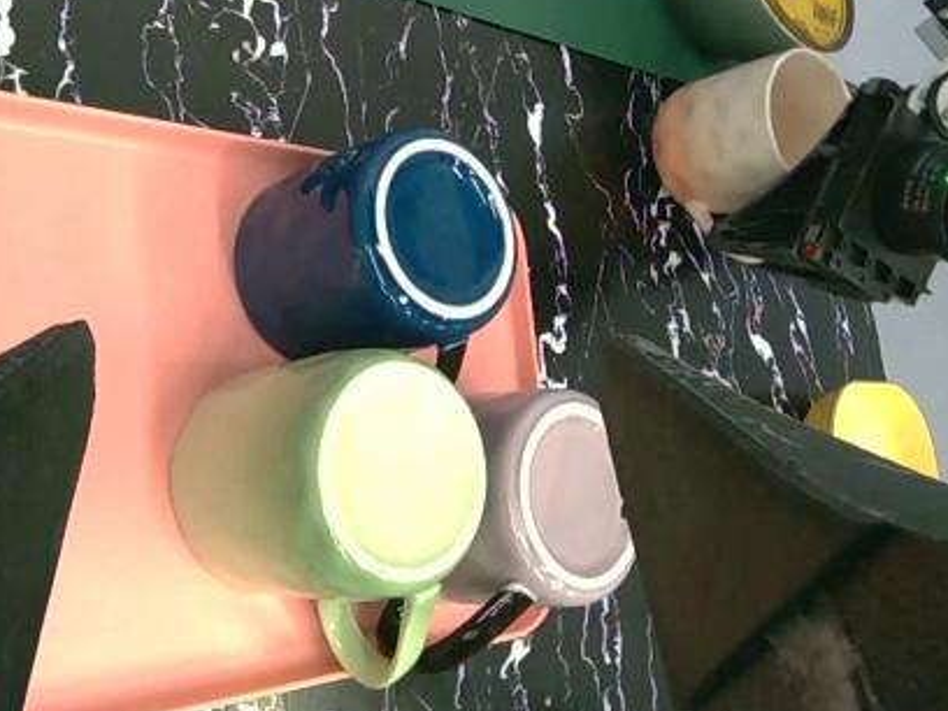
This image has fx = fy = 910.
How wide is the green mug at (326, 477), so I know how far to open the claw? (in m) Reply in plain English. The width across the green mug at (326, 477) works out to 0.106 m.
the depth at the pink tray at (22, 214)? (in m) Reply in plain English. The depth of the pink tray at (22, 214) is 0.331 m.
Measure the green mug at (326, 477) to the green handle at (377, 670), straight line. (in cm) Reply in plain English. The direct distance between the green mug at (326, 477) and the green handle at (377, 670) works out to 11.3 cm.
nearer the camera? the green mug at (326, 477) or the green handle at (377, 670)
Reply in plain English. Of the two, the green mug at (326, 477) and the green handle at (377, 670), the one nearest the camera is the green mug.
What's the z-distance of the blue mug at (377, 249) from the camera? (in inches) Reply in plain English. Seen from the camera, the blue mug at (377, 249) lies at a depth of 12.6 in.
